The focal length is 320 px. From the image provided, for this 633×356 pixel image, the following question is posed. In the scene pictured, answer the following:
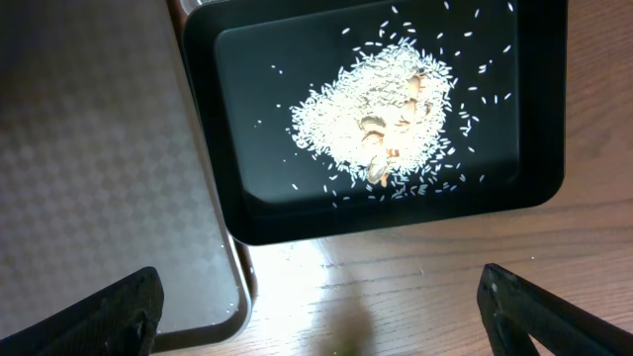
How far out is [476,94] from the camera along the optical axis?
0.898ft

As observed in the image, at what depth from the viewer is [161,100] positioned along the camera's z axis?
27.9 cm

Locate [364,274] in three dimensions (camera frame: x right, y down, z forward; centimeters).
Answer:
(5.1, 9.7, 31.9)

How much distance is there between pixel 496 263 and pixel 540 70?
0.586 ft

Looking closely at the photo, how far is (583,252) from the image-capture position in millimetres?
311

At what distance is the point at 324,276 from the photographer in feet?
1.048

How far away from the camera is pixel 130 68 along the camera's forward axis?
273mm

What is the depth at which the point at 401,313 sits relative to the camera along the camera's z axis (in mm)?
329

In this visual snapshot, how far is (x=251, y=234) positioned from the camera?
0.924 ft

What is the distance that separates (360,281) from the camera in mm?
320

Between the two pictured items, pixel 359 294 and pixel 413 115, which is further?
pixel 359 294

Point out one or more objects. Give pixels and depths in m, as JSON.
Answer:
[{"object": "rice", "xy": [381, 119], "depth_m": 0.272}, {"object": "black tray", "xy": [495, 188], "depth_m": 0.292}]

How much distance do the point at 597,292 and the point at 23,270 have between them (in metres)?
0.578

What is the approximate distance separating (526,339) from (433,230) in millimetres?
246

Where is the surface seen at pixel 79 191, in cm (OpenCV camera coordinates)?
(-22.0, 1.4, 29.9)

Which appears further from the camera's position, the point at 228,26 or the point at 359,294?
the point at 359,294

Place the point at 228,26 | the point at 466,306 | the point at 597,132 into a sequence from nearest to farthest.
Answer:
the point at 228,26 → the point at 597,132 → the point at 466,306

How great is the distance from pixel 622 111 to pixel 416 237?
0.209 metres
